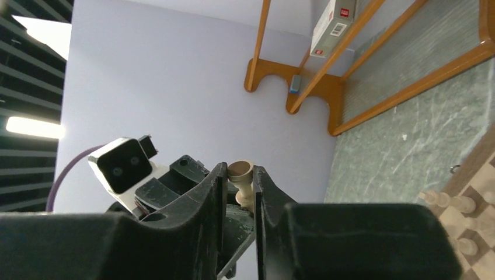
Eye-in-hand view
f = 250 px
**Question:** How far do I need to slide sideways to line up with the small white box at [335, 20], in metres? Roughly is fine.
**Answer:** 0.13 m to the right.

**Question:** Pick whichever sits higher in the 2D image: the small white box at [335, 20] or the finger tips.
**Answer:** The small white box at [335, 20].

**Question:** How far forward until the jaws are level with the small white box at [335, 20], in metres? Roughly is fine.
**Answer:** 0.30 m.

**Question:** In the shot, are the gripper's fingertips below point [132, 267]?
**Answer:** No.

